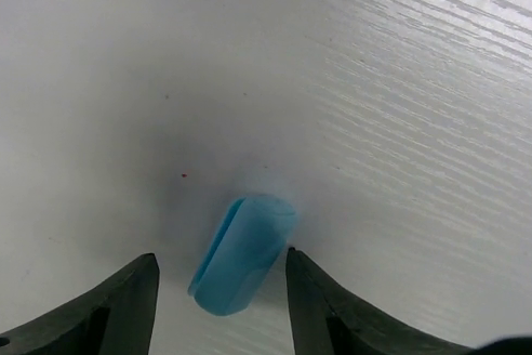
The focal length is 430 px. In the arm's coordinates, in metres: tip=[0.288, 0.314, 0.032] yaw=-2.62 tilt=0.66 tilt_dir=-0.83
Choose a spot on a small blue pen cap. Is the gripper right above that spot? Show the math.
Small blue pen cap: pixel (257, 225)
Spot straight below the gripper: (221, 261)
Gap right in the image ≈ 0.013 m
Gap up in the image ≈ 0.015 m
Image right, in the arm's axes = (cos(yaw), sin(yaw)) = (cos(-2.62), sin(-2.62)) = (-0.867, -0.498)
Image up, in the arm's axes = (-sin(yaw), cos(yaw)) = (0.498, -0.867)
Move = gap right * image right + gap up * image up = 0.013 * (-0.867, -0.498) + 0.015 * (0.498, -0.867) = (-0.004, -0.019) m
Goal = tip + move = (0.288, 0.314) + (-0.004, -0.019) = (0.284, 0.295) m
Distance to move = sqrt((-0.004)^2 + (-0.019)^2) = 0.019 m
Lined up (within 0.02 m)? 0.019 < 0.02, so yes
